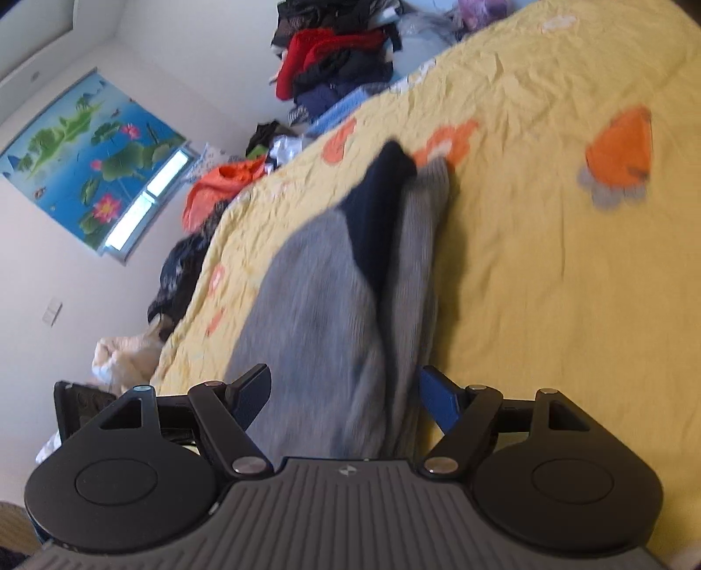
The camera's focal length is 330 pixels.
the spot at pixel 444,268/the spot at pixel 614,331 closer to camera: The spot at pixel 614,331
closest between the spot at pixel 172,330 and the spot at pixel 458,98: The spot at pixel 458,98
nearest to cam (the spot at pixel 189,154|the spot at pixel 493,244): The spot at pixel 493,244
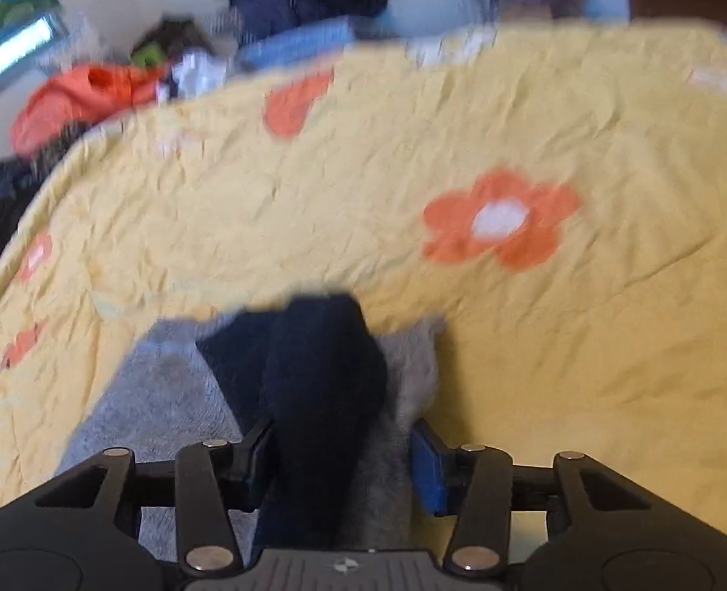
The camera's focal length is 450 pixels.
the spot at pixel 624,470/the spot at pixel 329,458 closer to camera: The spot at pixel 329,458
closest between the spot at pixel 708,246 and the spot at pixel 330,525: The spot at pixel 330,525
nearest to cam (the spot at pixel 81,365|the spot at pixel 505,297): The spot at pixel 505,297
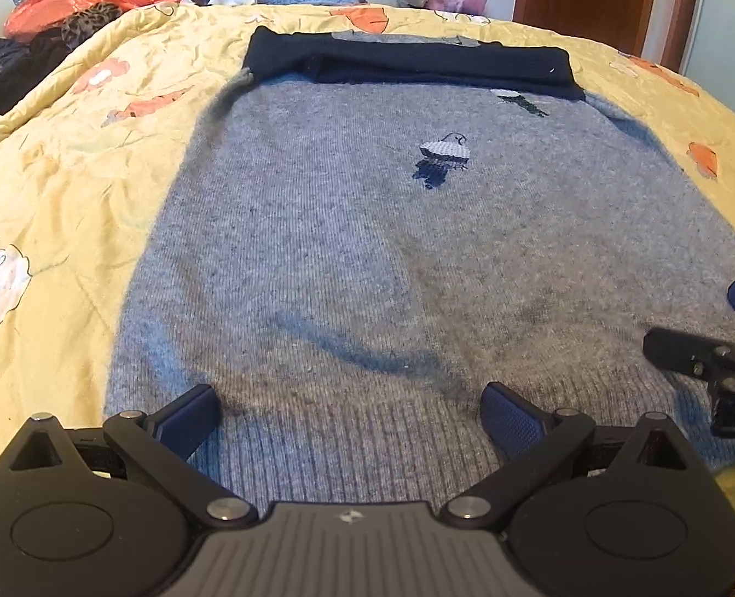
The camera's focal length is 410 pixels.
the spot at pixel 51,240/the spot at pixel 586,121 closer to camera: The spot at pixel 51,240
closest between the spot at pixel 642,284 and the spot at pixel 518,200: The spot at pixel 642,284
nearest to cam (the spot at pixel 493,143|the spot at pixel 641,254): The spot at pixel 641,254
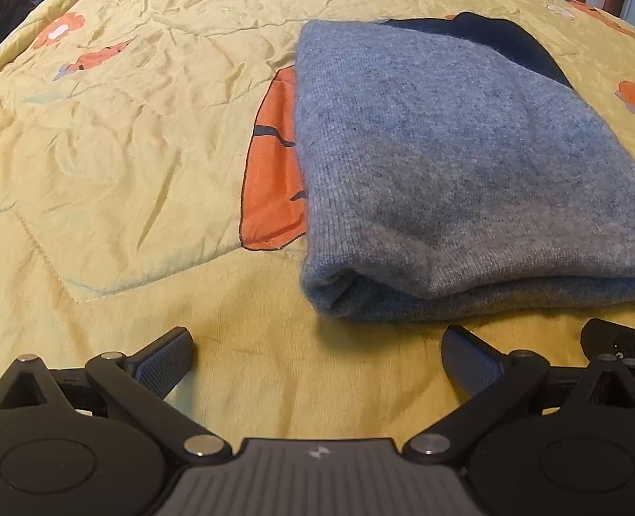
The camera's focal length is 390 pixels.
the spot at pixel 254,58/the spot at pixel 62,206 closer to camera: The spot at pixel 62,206
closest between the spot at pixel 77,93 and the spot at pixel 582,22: The spot at pixel 77,93
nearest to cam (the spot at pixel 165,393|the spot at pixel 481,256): The spot at pixel 165,393
